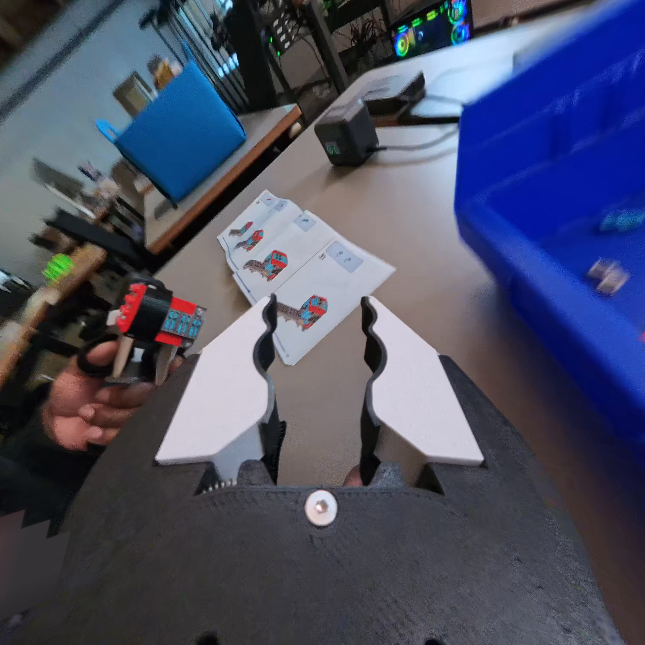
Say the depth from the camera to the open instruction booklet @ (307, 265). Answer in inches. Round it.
In this image, the depth of the open instruction booklet @ (307, 265) is roughly 12 inches.

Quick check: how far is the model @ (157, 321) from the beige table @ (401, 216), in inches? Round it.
The estimated distance from the beige table @ (401, 216) to the model @ (157, 321) is 9 inches.

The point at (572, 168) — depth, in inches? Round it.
From the viewpoint of this photo, the point at (572, 168) is 6 inches away.

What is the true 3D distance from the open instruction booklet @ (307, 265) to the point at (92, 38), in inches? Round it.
A string stretched from the open instruction booklet @ (307, 265) to the point at (92, 38) would measure 318 inches.

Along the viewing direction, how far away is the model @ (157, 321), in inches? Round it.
Seen from the camera, the model @ (157, 321) lies at a depth of 7 inches.

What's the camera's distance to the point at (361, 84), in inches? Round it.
The point at (361, 84) is at a depth of 22 inches.

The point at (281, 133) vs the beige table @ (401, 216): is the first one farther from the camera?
Yes

